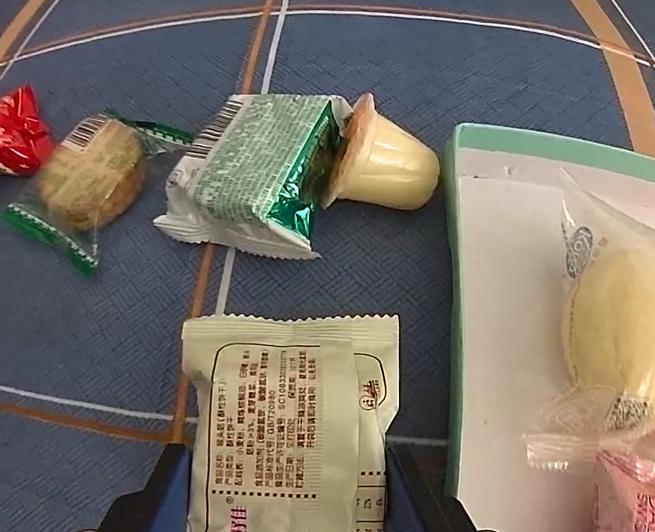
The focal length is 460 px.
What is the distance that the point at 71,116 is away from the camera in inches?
8.54

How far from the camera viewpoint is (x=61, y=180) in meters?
0.175

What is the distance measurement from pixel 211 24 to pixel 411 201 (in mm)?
168

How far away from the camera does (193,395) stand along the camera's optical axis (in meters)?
0.155

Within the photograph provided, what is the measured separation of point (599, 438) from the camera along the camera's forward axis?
0.382 ft

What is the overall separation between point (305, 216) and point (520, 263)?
0.084 m

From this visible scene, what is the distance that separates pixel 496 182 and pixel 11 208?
0.219 meters

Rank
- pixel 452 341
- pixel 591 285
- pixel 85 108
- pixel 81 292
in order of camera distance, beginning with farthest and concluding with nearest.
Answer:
pixel 85 108, pixel 81 292, pixel 452 341, pixel 591 285

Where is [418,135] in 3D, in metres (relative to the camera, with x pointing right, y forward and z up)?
(0.041, 0.195, 0.059)

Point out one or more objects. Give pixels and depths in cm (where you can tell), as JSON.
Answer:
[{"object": "tray", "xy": [638, 161], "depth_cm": 16.1}, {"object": "clear-wrapped cookie", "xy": [88, 179]}, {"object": "pale green packet", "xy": [292, 451], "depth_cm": 10.5}, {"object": "green foil packet", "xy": [259, 175], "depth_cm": 15.2}, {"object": "pudding cup", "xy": [389, 164], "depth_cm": 16.2}]

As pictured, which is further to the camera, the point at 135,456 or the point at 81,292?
the point at 81,292

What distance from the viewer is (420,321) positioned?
6.43 inches

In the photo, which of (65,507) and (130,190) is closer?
(65,507)

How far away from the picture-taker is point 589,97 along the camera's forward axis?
8.11 inches

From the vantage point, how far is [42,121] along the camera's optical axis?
21.8 cm

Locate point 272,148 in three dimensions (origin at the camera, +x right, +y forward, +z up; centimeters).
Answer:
(-1.9, 15.9, 4.2)

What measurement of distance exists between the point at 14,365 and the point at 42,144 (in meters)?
0.118

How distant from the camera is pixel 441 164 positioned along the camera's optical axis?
18.1 centimetres
